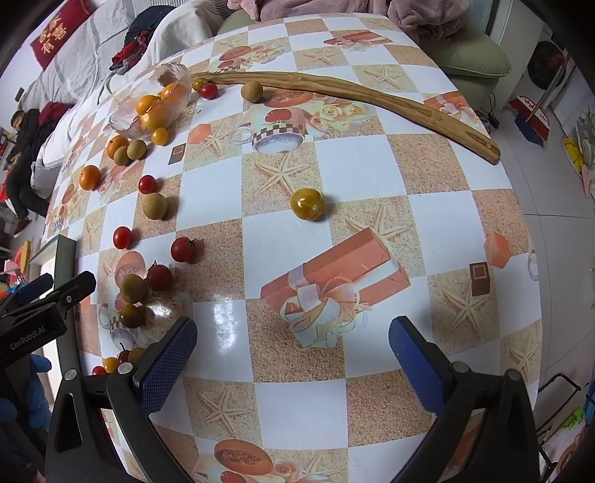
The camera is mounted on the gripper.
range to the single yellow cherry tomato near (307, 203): 0.151 m.
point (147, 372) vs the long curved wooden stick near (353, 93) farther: The long curved wooden stick near (353, 93).
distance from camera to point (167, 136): 0.212 m.
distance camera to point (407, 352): 0.086 m.
